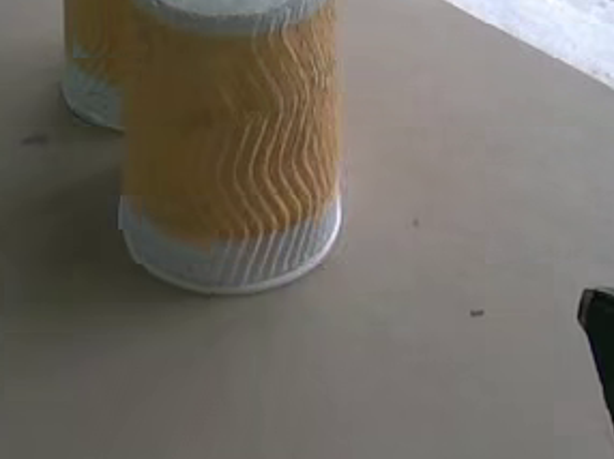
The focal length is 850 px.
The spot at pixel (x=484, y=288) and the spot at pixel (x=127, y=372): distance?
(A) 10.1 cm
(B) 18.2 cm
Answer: (A)
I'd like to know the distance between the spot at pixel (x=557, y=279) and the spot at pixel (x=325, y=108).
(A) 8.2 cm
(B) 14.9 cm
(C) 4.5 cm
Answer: (A)
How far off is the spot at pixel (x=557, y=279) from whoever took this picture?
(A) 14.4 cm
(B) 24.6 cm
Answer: (B)
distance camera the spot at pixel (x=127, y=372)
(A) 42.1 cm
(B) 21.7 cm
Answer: (B)
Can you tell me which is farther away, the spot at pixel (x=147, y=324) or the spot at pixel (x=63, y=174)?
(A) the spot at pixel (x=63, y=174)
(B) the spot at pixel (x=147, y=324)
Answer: (A)
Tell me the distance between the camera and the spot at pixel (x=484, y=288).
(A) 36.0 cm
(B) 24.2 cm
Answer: (B)
